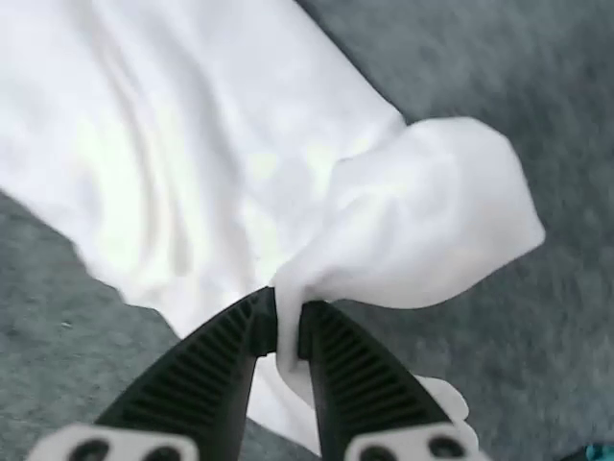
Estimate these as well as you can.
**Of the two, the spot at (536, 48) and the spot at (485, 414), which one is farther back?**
the spot at (485, 414)

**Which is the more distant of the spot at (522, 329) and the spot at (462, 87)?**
the spot at (522, 329)

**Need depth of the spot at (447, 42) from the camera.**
6.9 inches

